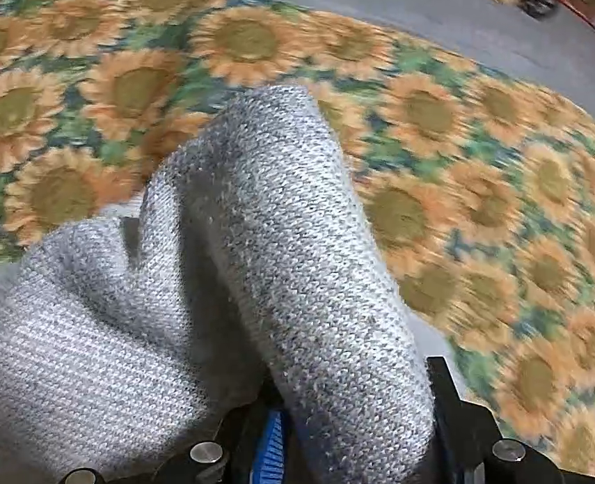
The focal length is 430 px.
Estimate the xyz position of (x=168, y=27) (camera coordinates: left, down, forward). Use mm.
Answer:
(95, -149, 265)

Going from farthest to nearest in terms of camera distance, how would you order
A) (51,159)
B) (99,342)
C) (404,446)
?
(51,159)
(99,342)
(404,446)

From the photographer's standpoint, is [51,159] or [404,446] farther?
[51,159]

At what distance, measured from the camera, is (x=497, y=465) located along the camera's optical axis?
65mm

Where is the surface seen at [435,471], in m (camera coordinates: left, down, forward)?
(-0.027, 0.047, 0.076)

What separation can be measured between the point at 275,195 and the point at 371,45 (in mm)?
239

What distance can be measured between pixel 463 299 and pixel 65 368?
0.742 feet

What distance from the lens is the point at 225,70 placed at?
9.87 inches

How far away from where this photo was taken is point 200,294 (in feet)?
0.382

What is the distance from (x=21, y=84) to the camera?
0.219 meters

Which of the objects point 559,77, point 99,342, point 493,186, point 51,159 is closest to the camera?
point 99,342

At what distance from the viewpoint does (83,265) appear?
0.382 feet

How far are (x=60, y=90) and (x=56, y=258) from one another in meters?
0.162

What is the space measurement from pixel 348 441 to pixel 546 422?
246 millimetres

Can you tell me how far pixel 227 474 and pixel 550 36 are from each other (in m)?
2.407

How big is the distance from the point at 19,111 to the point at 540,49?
2.136 m

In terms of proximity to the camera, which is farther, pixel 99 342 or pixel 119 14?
pixel 119 14

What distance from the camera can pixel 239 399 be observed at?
0.110m

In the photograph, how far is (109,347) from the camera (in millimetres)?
112

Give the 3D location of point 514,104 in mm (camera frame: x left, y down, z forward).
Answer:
(-186, -123, 327)

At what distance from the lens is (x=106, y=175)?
21.9 cm

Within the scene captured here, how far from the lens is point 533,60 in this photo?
1.610 meters

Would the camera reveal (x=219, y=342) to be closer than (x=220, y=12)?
Yes
